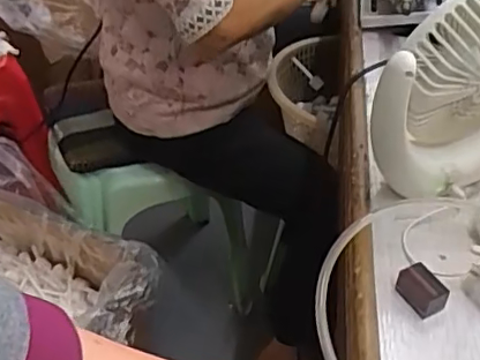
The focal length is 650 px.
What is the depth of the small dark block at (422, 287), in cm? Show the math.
Endpoints: (401, 270), (441, 310)
Physical size ≈ 4.8 cm
Size in the image = √((441 − 401)² + (310 − 270)²) = 57 px
Distance from the camera = focal length × physical size ÷ size in the image = 650 × 4.8 ÷ 57 = 54.7 cm
